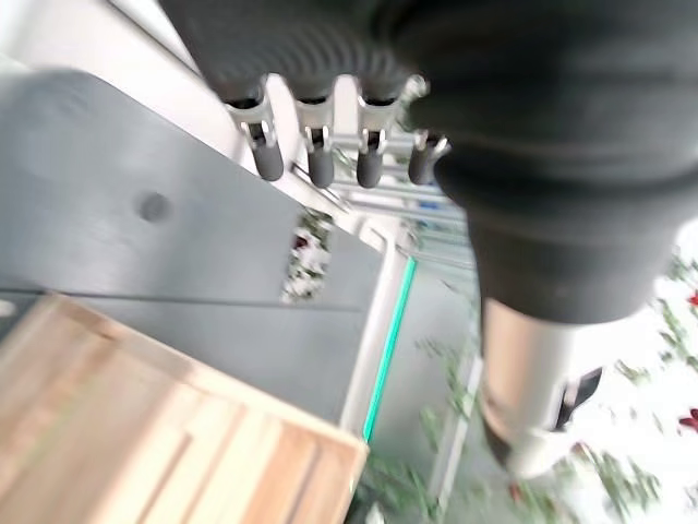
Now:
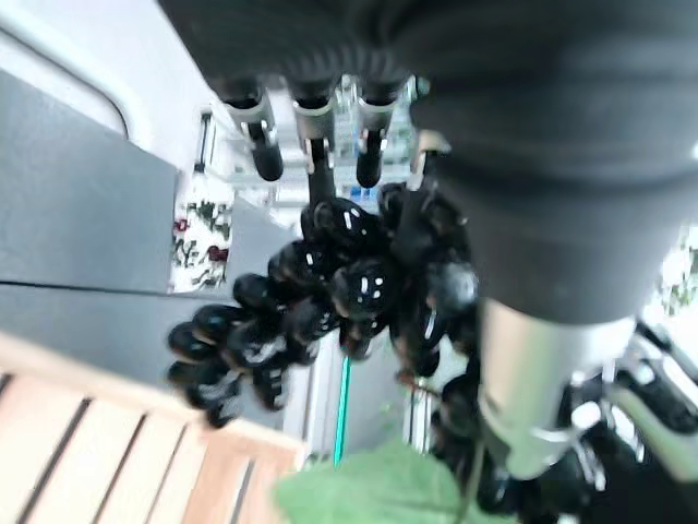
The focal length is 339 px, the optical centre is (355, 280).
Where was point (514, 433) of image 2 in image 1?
on the gripper
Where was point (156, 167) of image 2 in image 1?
[284, 201]
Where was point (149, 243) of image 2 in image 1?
[273, 266]
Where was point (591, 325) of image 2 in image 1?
on the gripper
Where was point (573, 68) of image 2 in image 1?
on the gripper
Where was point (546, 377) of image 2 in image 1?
on the gripper
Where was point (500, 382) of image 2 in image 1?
on the gripper
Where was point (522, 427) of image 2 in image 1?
on the gripper
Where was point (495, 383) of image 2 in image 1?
on the gripper
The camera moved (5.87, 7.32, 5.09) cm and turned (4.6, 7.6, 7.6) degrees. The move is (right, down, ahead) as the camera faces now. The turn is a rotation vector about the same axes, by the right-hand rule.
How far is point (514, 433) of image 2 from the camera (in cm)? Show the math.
Match in image 1: it moves with the camera, so can't triangulate
Estimated depth ~ 9.1 cm
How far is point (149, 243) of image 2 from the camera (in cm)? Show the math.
Match in image 1: (273, 266)
Lens distortion: small
Without the rotation = (273, 266) rotated by (-4.6, -7.6, -7.6) degrees = (224, 308)
Shift in x = 224 - 149 = 75 px
Pixels from centre = 224 - 355 = -131 px
Depth = (focal length * move right - pixels from centre * move ahead) / shift = (339 * 5.87 - (-131) * 5.09) / 75 = (1989.93 - (-666.79)) / 75 = 2656.72 / 75 = 35.4 cm
